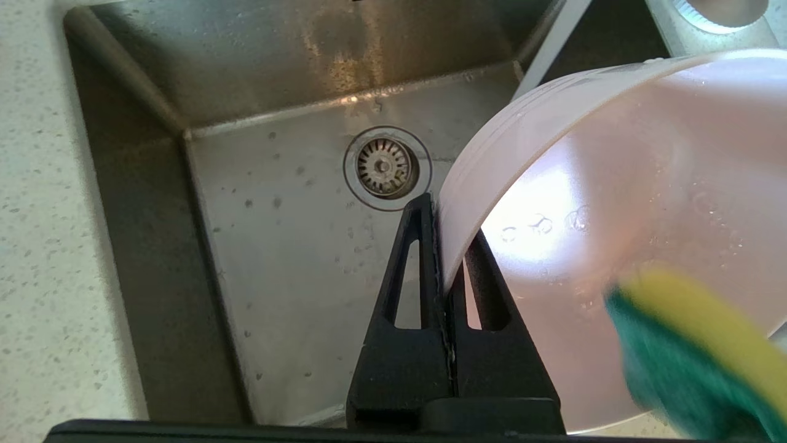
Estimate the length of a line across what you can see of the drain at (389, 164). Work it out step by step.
True size ≈ 11.6 cm
Endpoints: (352, 191), (420, 142)
Size in the image = √((420 - 352)² + (191 - 142)²) = 84 px
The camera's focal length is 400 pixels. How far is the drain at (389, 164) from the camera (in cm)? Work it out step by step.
Distance = focal length · true size / size in the image = 400 · 11.6 / 84 = 55.2 cm
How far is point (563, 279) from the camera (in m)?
0.179
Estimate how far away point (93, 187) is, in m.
0.266
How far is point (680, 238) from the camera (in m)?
0.163
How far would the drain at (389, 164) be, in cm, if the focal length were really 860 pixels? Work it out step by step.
Distance = focal length · true size / size in the image = 860 · 11.6 / 84 = 118.8 cm
